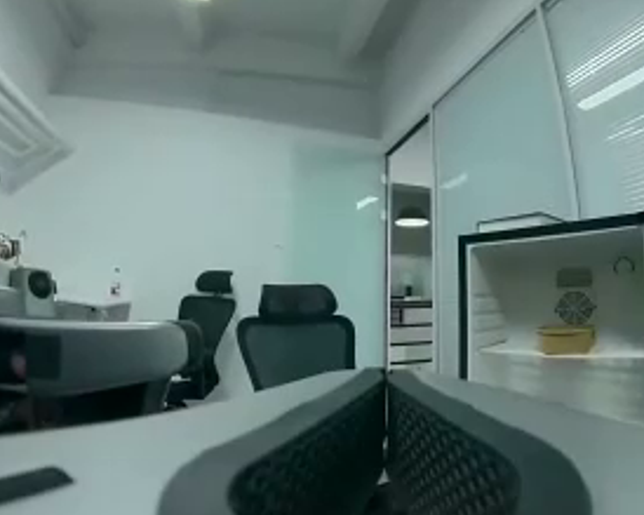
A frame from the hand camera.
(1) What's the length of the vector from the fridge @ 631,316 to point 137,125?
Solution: 3.41 metres
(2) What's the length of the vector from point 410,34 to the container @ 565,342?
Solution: 2.94 metres
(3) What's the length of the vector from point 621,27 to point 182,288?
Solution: 3.06 metres
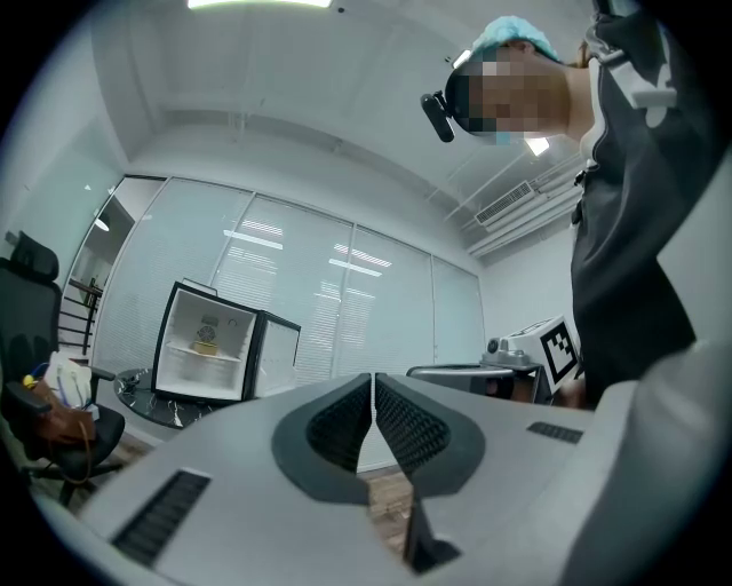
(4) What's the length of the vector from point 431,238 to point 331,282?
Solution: 1.62 metres
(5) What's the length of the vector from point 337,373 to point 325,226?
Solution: 1.40 metres
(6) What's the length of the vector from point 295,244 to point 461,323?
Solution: 2.19 metres
